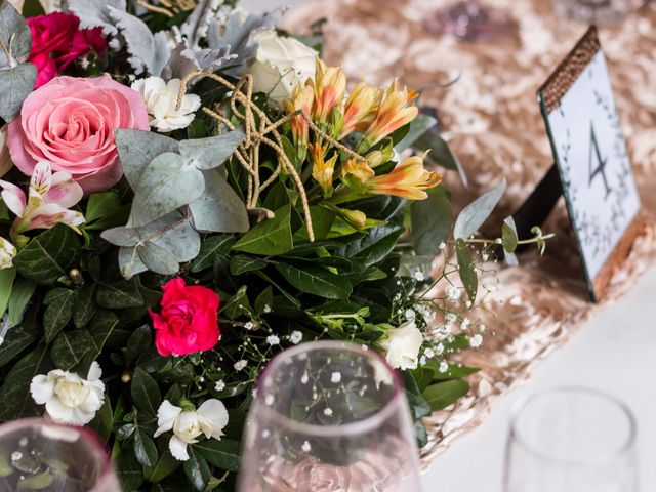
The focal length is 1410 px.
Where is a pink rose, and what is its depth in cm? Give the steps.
Pixel: (76, 128)
Endpoints: (8, 146), (147, 110)
Size in the image = √((147 − 8)² + (146 − 110)²) = 144 px
True size ≈ 7.8 cm
Depth = focal length × true size ÷ size in the image = 1410 × 7.8 ÷ 144 = 76.4 cm
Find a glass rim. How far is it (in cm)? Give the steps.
Pixel: (338, 427)
Endpoints: (257, 385), (402, 397)
Size in the image = √((402 − 257)² + (397 − 385)²) = 145 px
True size ≈ 6.2 cm
Depth = focal length × true size ÷ size in the image = 1410 × 6.2 ÷ 145 = 60.3 cm
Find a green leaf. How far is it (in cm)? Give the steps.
Pixel: (315, 280)
Endpoints: (274, 265), (351, 291)
Size in the image = √((351 − 274)² + (291 − 265)²) = 81 px
True size ≈ 4.6 cm
Depth = focal length × true size ÷ size in the image = 1410 × 4.6 ÷ 81 = 80.1 cm
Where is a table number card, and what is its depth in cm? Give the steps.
Pixel: (591, 161)
Endpoints: (577, 44), (602, 296)
Size in the image = √((602 − 577)² + (296 − 44)²) = 253 px
True size ≈ 18.3 cm
Depth = focal length × true size ÷ size in the image = 1410 × 18.3 ÷ 253 = 102.0 cm
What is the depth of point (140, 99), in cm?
78.0
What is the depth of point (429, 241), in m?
0.877
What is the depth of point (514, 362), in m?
0.961
